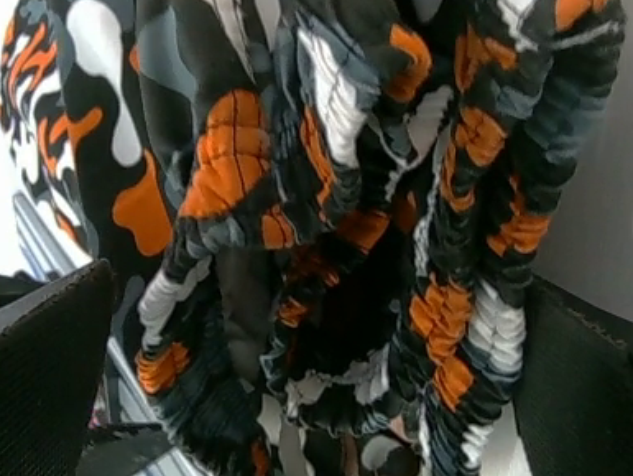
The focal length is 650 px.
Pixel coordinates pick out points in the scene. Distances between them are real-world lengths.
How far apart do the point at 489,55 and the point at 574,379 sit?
53 mm

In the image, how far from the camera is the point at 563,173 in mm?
104

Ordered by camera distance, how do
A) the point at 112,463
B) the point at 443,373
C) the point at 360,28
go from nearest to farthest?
the point at 360,28
the point at 443,373
the point at 112,463

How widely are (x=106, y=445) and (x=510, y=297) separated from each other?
136 millimetres

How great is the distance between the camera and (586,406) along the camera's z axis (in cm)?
10.0

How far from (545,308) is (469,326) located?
0.016m

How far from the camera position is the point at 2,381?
0.294 feet

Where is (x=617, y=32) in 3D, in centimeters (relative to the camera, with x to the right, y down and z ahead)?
(4.2, -2.8, 8.6)

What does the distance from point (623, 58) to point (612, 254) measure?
0.143 ft

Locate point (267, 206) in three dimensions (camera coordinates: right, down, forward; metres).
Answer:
(-0.009, -0.006, 0.121)

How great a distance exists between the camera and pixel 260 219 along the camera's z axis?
0.396 ft

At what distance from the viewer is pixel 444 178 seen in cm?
11.1

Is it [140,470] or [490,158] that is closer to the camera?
[490,158]

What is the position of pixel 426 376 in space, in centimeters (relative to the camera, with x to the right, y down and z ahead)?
(2.3, 2.8, 13.6)

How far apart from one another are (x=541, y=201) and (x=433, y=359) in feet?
0.136

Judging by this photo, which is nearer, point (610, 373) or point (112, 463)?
point (610, 373)

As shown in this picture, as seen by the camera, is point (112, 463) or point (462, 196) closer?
point (462, 196)

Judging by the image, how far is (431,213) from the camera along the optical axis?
11.8cm

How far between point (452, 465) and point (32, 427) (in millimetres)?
91

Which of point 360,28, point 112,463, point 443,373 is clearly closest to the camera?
point 360,28

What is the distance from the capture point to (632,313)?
14.5 centimetres

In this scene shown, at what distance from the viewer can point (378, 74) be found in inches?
3.59

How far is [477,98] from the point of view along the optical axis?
0.330 ft
